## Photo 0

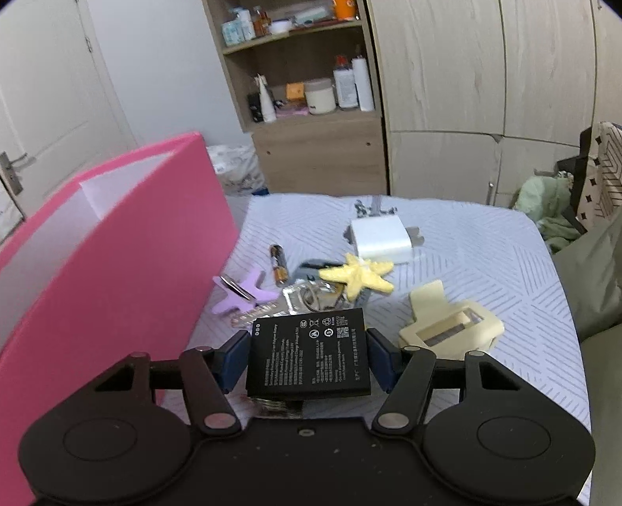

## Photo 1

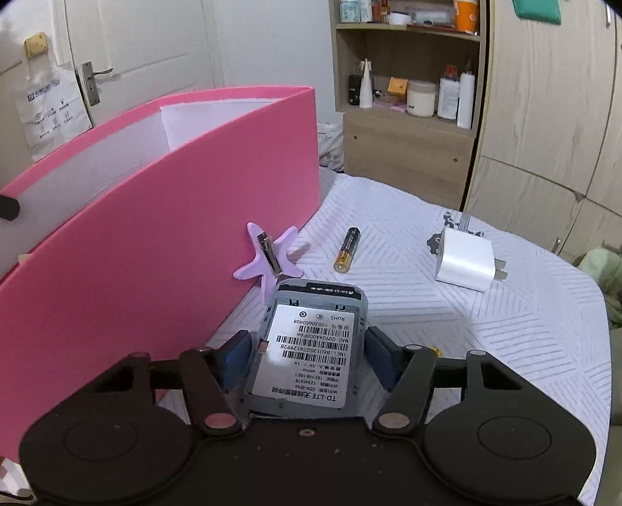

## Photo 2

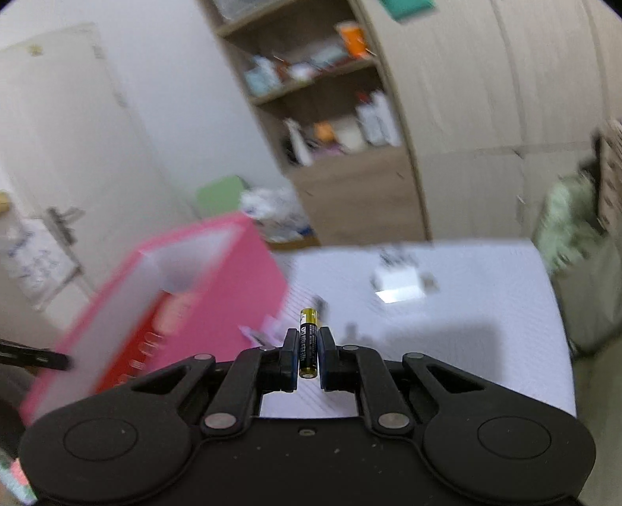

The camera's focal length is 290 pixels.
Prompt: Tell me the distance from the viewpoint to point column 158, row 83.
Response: about 1.235 m

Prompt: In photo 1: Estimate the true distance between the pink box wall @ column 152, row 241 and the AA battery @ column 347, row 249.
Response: about 0.139 m

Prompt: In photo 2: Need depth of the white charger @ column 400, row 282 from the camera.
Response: about 0.260 m

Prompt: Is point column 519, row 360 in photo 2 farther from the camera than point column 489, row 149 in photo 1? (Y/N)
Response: N

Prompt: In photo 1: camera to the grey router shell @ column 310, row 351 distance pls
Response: about 0.117 m

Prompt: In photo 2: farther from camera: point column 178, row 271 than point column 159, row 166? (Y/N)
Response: N

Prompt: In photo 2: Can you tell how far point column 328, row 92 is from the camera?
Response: about 1.075 m

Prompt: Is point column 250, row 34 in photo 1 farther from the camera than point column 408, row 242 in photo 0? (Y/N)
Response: Y

